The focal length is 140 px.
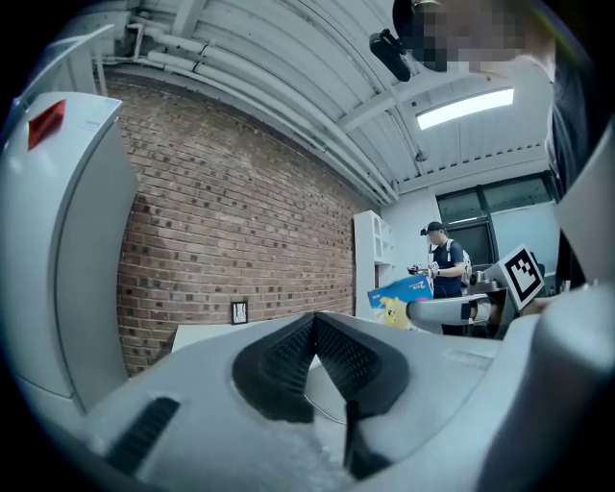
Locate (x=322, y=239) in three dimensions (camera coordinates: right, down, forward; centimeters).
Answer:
(11.2, -3.7, 153.9)

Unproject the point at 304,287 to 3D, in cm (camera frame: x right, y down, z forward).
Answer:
(-7.1, 40.5, 127.5)

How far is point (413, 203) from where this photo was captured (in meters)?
2.456

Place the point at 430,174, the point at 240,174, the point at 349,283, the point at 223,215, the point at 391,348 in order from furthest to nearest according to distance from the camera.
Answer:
1. the point at 430,174
2. the point at 349,283
3. the point at 240,174
4. the point at 223,215
5. the point at 391,348

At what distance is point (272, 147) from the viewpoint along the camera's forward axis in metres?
1.241

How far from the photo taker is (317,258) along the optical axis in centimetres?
144.8

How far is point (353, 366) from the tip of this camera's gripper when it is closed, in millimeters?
51

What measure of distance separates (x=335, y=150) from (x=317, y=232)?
1.038m

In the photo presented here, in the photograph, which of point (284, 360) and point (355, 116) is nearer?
point (284, 360)

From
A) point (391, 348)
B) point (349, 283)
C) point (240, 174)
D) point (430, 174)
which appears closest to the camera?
point (391, 348)

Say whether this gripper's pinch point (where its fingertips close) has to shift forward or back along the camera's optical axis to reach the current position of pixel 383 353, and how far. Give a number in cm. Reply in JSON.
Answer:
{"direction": "back", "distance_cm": 6.0}

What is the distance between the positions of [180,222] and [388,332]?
1.062 metres

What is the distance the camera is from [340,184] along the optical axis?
197.3cm

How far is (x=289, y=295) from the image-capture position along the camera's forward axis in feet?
3.814

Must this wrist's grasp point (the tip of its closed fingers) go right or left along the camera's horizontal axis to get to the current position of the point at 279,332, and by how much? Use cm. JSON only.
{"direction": "left", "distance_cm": 2.9}

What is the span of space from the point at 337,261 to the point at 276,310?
0.899m

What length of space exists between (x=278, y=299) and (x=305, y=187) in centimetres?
111.8

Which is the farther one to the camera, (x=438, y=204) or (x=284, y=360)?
(x=438, y=204)

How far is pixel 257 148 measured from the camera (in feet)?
3.686

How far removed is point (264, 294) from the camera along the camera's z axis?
39.99 inches

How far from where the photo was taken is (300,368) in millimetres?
77

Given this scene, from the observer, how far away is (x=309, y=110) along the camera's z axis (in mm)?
1053

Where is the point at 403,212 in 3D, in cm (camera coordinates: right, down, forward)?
(181.9, -60.7, 258.5)

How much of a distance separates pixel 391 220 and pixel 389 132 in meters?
1.670

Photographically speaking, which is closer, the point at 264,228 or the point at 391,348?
the point at 391,348

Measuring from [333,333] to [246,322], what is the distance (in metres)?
1.016

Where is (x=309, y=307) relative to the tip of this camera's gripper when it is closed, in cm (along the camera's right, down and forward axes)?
(-2.7, 54.5, 117.7)
